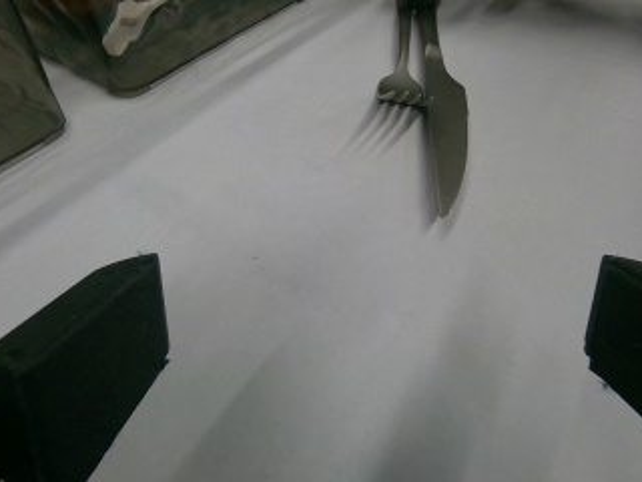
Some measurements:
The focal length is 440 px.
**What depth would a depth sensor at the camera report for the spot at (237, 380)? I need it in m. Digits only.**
0.129

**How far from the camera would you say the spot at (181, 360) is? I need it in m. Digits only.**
0.131

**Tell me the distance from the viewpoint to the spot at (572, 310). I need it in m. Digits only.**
0.154

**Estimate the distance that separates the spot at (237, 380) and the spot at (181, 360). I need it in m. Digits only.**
0.018

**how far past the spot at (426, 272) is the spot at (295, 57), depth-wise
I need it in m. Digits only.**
0.079

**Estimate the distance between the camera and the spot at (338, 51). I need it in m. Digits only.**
0.246

